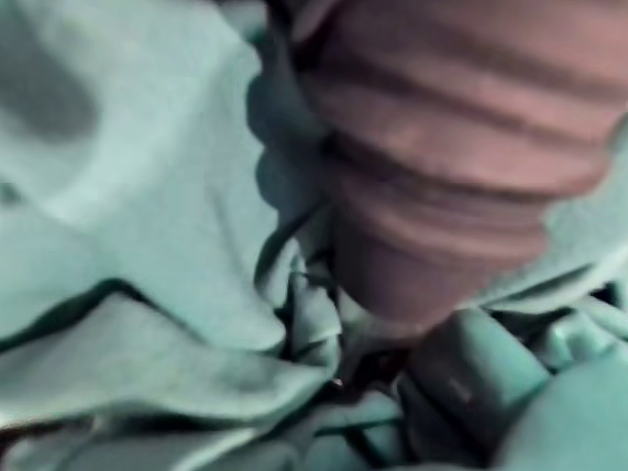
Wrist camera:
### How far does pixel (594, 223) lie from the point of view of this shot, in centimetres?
Around 6.7 cm.

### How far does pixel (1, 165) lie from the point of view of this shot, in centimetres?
Around 5.4 cm.

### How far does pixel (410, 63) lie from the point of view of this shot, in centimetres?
Around 4.9 cm.

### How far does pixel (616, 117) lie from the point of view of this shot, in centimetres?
Around 5.4 cm.

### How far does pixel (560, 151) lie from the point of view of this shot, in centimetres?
Around 6.7 cm.

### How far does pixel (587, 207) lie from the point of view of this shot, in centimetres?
Around 6.6 cm.

